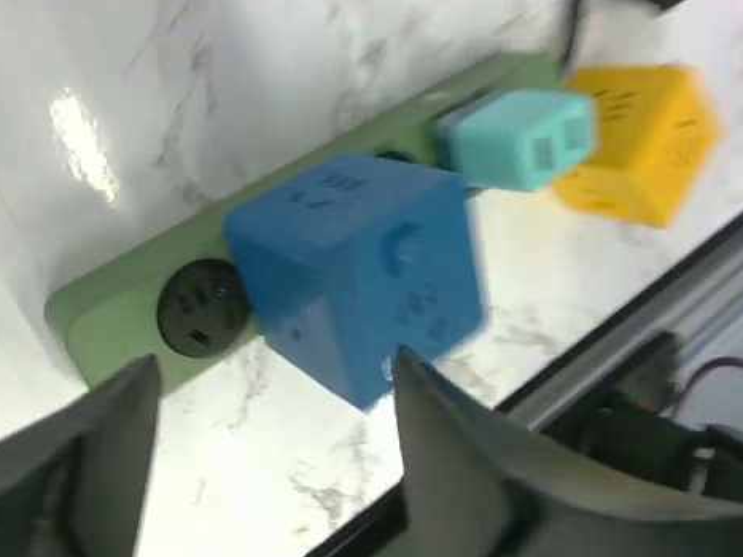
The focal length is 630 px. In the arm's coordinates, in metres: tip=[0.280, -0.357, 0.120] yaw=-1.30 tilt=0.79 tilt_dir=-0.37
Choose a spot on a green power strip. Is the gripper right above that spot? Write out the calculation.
Green power strip: pixel (101, 314)
Going straight down, the gripper lands at: (159, 296)
Error right in the image ~ -0.020 m
Error up in the image ~ -0.004 m
Image right, in the arm's axes = (cos(yaw), sin(yaw)) = (cos(-1.30), sin(-1.30)) = (0.267, -0.964)
Image up, in the arm's axes = (-sin(yaw), cos(yaw)) = (0.964, 0.267)
Move = error right * image right + error up * image up = -0.020 * (0.267, -0.964) + (-0.004) * (0.964, 0.267) = (-0.009, 0.018) m
Goal = tip + move = (0.280, -0.357) + (-0.009, 0.018) = (0.271, -0.339) m
Distance to move = sqrt((-0.009)**2 + 0.018**2) = 0.02012 m
Lined up (within 0.02 m)? 0.02012 >= 0.02, so no
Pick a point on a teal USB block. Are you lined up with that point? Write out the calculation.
Teal USB block: pixel (517, 139)
Going straight down, the gripper lands at: (159, 296)
Error right in the image ~ 0.118 m
Error up in the image ~ 0.051 m
Image right, in the arm's axes = (cos(yaw), sin(yaw)) = (cos(-1.30), sin(-1.30)) = (0.267, -0.964)
Image up, in the arm's axes = (-sin(yaw), cos(yaw)) = (0.964, 0.267)
Move = error right * image right + error up * image up = 0.118 * (0.267, -0.964) + 0.051 * (0.964, 0.267) = (0.081, -0.100) m
Goal = tip + move = (0.280, -0.357) + (0.081, -0.100) = (0.361, -0.457) m
Distance to move = sqrt(0.081**2 + (-0.100)**2) = 0.129 m
Lined up (within 0.02 m)? 0.129 >= 0.02, so no
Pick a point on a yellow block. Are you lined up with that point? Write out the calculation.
Yellow block: pixel (659, 128)
Going straight down, the gripper lands at: (159, 296)
Error right in the image ~ 0.236 m
Error up in the image ~ 0.054 m
Image right, in the arm's axes = (cos(yaw), sin(yaw)) = (cos(-1.30), sin(-1.30)) = (0.267, -0.964)
Image up, in the arm's axes = (-sin(yaw), cos(yaw)) = (0.964, 0.267)
Move = error right * image right + error up * image up = 0.236 * (0.267, -0.964) + 0.054 * (0.964, 0.267) = (0.115, -0.213) m
Goal = tip + move = (0.280, -0.357) + (0.115, -0.213) = (0.395, -0.570) m
Distance to move = sqrt(0.115**2 + (-0.213)**2) = 0.242 m
Lined up (within 0.02 m)? 0.242 >= 0.02, so no
